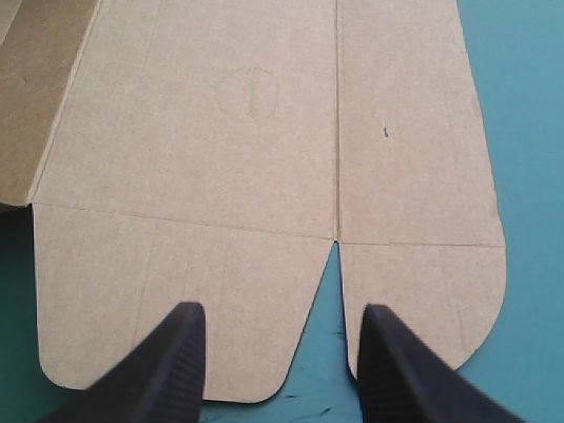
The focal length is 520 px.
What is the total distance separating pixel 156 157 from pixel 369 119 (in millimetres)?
152

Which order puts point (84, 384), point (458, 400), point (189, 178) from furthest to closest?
point (189, 178), point (84, 384), point (458, 400)

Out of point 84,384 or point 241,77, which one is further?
point 241,77

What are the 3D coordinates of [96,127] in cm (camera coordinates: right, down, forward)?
(-12.3, -5.6, 34.5)

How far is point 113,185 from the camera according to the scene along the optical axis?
1.067 ft

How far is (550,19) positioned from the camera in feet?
1.386

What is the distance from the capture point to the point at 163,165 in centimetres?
33.8

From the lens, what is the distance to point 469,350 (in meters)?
0.285

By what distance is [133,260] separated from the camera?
30.3cm

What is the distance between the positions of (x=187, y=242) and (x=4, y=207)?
0.350ft

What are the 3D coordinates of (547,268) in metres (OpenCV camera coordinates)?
(0.156, 0.033, 0.312)

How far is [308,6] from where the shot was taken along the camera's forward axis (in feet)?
1.431

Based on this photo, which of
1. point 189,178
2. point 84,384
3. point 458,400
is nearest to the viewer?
point 458,400

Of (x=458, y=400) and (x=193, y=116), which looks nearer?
(x=458, y=400)

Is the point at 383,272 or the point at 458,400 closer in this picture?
the point at 458,400

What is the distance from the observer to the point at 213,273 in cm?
30.5

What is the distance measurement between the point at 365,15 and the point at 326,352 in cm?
28.1

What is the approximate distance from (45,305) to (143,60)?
0.628 ft

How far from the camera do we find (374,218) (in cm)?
33.0

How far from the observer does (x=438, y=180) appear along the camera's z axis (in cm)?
34.4

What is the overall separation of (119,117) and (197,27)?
0.363 ft

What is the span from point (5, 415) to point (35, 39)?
28.0 centimetres

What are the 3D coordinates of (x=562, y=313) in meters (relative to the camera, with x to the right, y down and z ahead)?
(0.157, 0.057, 0.297)
